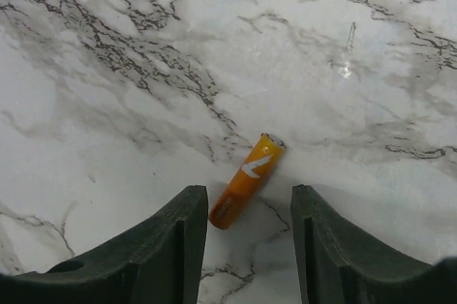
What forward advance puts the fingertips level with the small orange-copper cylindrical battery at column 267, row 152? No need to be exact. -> 0.01 metres
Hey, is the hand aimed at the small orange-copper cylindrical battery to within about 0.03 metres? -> yes
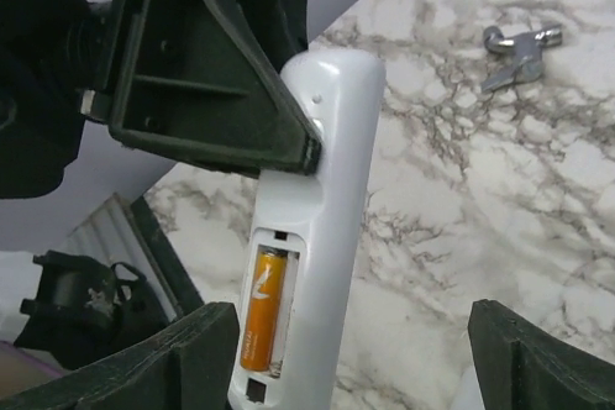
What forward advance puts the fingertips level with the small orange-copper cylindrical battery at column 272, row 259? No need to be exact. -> 0.03 metres
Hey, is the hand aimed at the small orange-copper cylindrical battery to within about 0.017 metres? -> no
